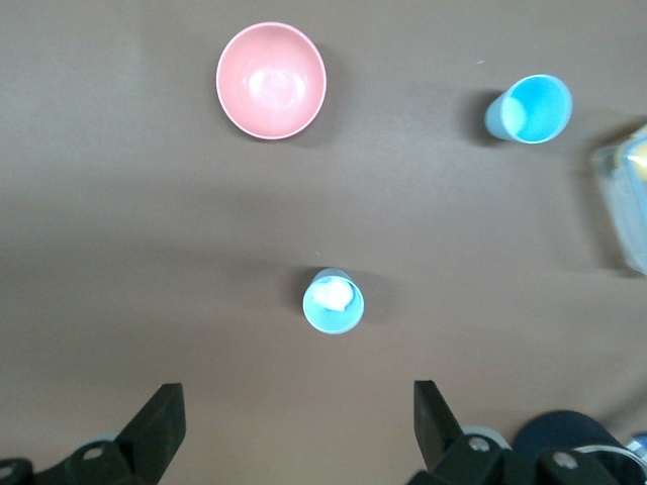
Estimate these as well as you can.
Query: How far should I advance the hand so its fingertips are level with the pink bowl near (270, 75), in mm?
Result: About 375mm
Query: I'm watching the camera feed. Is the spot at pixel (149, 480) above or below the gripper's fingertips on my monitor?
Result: Below
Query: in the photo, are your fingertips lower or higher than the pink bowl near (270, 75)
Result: Lower
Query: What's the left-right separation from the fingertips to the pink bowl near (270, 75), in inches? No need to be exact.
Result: Left 2in
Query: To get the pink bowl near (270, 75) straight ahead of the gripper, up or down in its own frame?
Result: Up
